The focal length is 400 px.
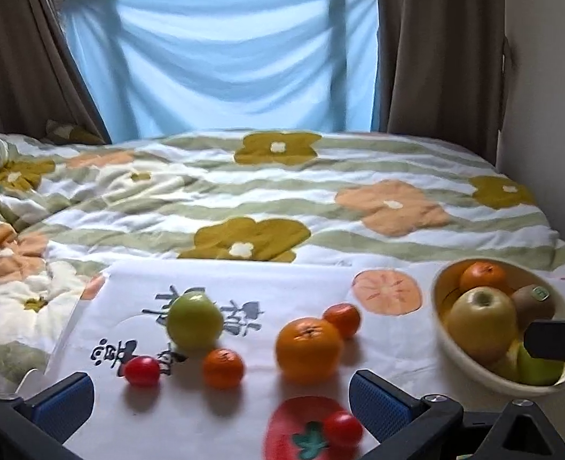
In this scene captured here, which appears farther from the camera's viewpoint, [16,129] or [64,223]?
[16,129]

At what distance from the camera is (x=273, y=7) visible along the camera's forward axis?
57.09 inches

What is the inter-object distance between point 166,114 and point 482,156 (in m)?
1.359

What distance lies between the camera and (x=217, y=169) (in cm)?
119.6

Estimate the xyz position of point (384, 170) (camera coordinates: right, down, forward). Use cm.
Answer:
(30.5, -18.1, 115.7)

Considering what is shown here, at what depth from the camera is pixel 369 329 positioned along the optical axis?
1.295 feet

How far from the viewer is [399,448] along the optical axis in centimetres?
7.3

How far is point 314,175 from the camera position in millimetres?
1135

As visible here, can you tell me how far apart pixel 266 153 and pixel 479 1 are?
1069 mm

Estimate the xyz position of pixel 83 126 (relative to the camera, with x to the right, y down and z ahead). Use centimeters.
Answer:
(-87.1, -49.4, 159.7)

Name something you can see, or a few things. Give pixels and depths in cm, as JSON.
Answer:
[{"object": "green apple", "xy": [541, 369], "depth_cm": 29.5}, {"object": "cream bowl", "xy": [454, 348], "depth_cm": 32.7}, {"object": "cloth", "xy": [185, 427], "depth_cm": 29.2}, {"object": "flowered quilt", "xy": [255, 191], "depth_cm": 105.6}]

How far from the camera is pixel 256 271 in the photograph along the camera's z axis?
476 millimetres

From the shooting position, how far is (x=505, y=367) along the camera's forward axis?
0.335m

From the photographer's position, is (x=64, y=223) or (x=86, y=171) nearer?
(x=64, y=223)

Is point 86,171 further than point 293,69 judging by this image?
No

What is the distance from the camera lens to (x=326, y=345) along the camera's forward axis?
32.5cm

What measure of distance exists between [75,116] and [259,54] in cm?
85.1

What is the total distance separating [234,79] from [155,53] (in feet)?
1.174
